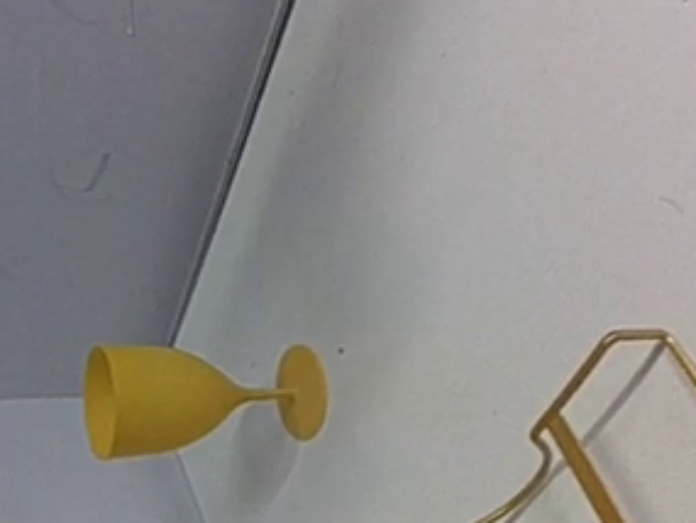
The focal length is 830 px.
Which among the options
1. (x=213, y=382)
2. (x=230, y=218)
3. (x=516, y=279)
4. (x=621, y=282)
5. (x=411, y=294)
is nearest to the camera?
(x=621, y=282)

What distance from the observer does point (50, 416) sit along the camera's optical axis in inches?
34.45

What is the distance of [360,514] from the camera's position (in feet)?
1.903

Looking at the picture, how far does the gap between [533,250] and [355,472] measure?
0.229 m

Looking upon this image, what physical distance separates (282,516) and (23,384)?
1.214ft

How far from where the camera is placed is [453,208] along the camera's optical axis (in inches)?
20.03

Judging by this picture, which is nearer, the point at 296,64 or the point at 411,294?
the point at 411,294

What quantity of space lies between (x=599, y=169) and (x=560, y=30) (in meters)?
0.080

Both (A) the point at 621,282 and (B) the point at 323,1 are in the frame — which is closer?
(A) the point at 621,282

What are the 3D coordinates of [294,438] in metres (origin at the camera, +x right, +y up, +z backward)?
(-0.042, -0.142, -0.659)

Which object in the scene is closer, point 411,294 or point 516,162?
point 516,162

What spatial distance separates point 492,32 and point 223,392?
312 mm

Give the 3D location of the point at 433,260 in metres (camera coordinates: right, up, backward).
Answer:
(0.054, 0.001, -0.522)

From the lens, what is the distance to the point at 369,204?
581mm

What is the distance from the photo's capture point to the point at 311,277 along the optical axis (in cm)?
64.1

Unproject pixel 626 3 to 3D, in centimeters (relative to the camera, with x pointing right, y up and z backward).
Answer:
(14.4, 12.8, -39.5)

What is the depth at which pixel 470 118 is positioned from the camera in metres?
0.495

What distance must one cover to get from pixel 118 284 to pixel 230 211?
169 mm

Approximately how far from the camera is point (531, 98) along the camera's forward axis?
45.4cm

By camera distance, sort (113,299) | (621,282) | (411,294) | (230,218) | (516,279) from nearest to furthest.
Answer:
(621,282) < (516,279) < (411,294) < (230,218) < (113,299)

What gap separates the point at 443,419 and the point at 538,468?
8.3 cm

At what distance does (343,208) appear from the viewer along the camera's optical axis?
1.997 feet

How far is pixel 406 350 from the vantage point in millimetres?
544
